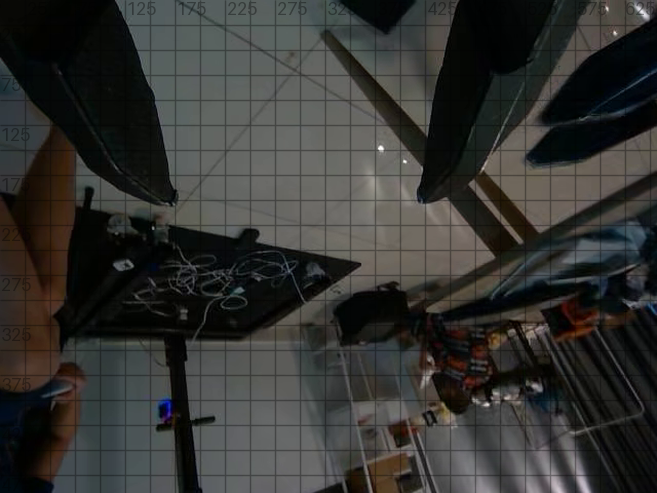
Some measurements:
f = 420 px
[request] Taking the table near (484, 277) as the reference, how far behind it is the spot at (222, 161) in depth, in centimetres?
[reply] 58.3 cm farther.
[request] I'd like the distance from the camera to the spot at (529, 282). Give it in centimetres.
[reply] Looks like 76.3 cm.
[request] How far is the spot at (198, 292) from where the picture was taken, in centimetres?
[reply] I'd estimate 183.3 cm.
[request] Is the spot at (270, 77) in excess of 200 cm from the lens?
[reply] no
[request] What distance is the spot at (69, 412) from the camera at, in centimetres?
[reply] The spot at (69, 412) sits about 108.4 cm away.
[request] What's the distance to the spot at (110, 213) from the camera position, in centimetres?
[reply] Its depth is about 129.7 cm.
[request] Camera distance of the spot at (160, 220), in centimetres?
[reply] Approximately 137.8 cm.
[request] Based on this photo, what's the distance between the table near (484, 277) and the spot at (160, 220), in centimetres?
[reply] My estimate is 108.2 cm.
